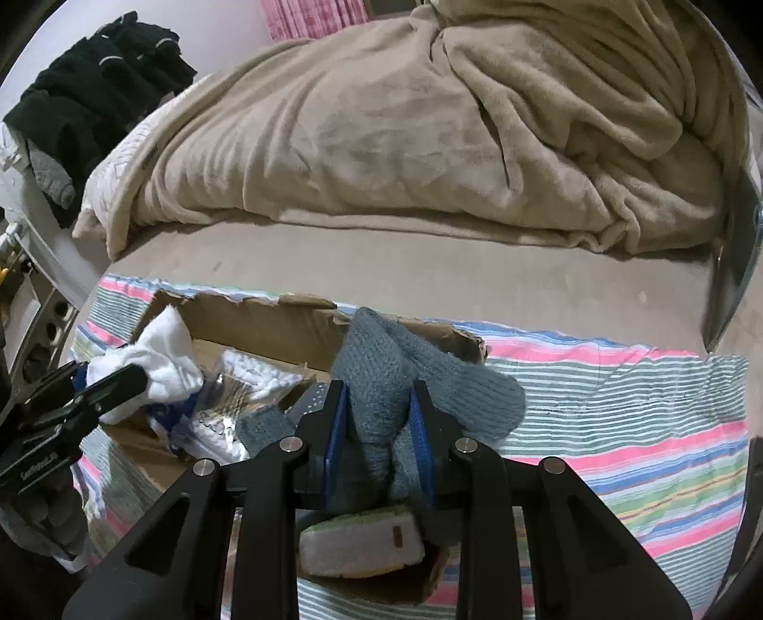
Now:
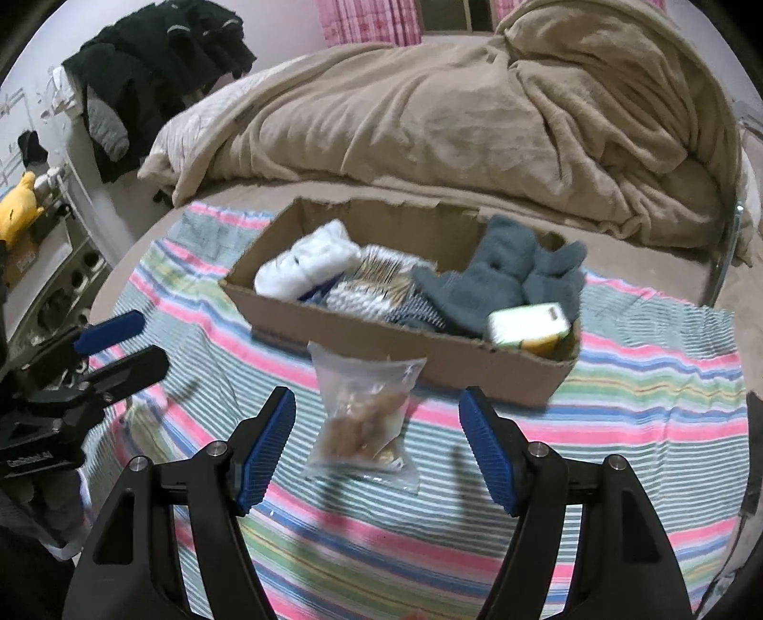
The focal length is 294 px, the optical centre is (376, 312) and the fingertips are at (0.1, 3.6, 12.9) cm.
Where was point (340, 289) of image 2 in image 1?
[197, 419]
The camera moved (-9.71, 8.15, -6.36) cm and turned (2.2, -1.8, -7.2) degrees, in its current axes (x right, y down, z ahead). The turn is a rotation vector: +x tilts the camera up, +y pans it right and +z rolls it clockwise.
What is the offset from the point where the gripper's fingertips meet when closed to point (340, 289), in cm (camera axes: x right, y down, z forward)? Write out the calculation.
In image 1: (197, 419)
Lens distortion: too large to triangulate
Estimated depth: about 23.0 cm
Right of the camera = (x - centre x) * depth / focal length = (340 - 376) * 23.0 / 294 = -2.8 cm
Down from the camera = (y - centre y) * depth / focal length = (289 - 312) * 23.0 / 294 = -1.8 cm
Offset = (right, down, depth) - fingertips = (-2.8, -1.8, 23.0) - (0.1, 3.6, 12.9) = (-2.9, -5.4, 10.1) cm
Between the fingers? no
